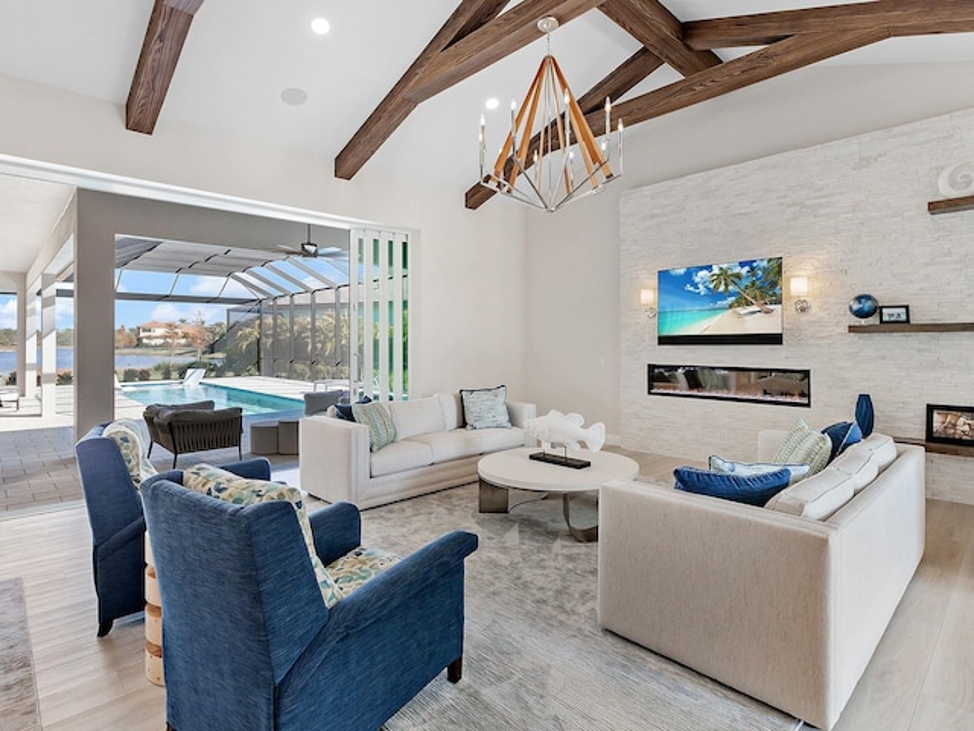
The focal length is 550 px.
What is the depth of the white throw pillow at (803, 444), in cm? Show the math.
Edge pixels: (783, 438), (828, 463)
True span ≈ 26.1 cm
Span in the image = √((828 − 783)² + (463 − 438)²) = 51 px
Depth = focal length × true span ÷ span in the image = 550 × 26.1 ÷ 51 = 281.5 cm
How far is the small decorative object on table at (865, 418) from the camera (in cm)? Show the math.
Edge pixels: (864, 393), (864, 438)
True span ≈ 38.0 cm
Span in the image = 438 − 393 = 45 px
Depth = focal length × true span ÷ span in the image = 550 × 38.0 ÷ 45 = 464.4 cm
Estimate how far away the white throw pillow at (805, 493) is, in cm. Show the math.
Edge pixels: (777, 511), (846, 474)
True span ≈ 29.3 cm
Span in the image = √((846 − 777)² + (511 − 474)²) = 78 px
Depth = focal length × true span ÷ span in the image = 550 × 29.3 ÷ 78 = 206.6 cm
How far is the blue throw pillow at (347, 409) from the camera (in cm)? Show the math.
Edge pixels: (334, 410), (372, 400)
True span ≈ 32.8 cm
Span in the image = √((372 − 334)² + (410 − 400)²) = 39 px
Depth = focal length × true span ÷ span in the image = 550 × 32.8 ÷ 39 = 462.6 cm
